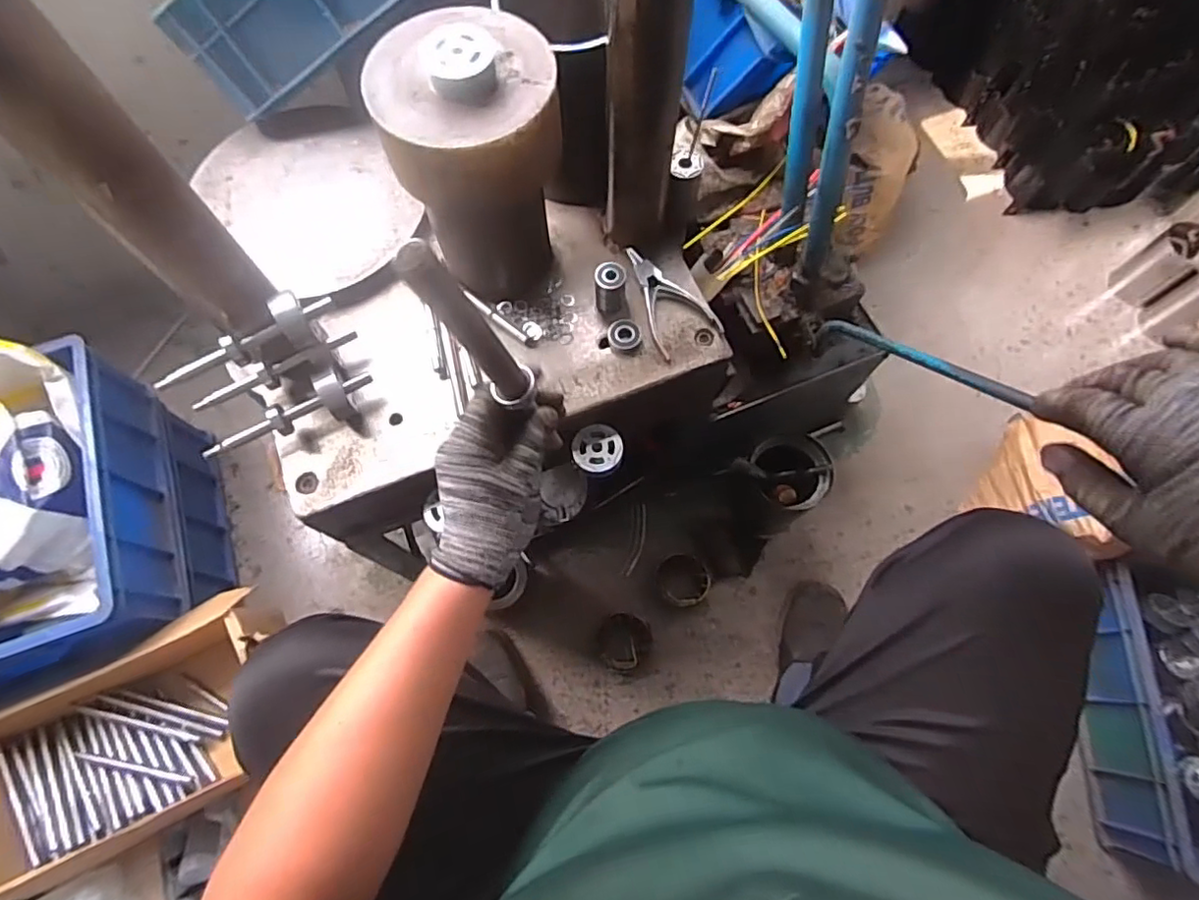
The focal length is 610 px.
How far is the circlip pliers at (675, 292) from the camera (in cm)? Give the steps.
Edges: (625, 252), (668, 350)
Real size across the view ≈ 11.3 cm
Size in the image = sqrt((668 - 625)^2 + (350 - 252)^2) = 107 px
Depth = focal length * real size / size in the image = 610 * 11.3 / 107 = 64.4 cm
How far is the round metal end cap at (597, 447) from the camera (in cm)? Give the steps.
Edges: (570, 450), (624, 450)
Real size across the view ≈ 5.6 cm
Size in the image = 624 - 570 = 54 px
Depth = focal length * real size / size in the image = 610 * 5.6 / 54 = 63.3 cm
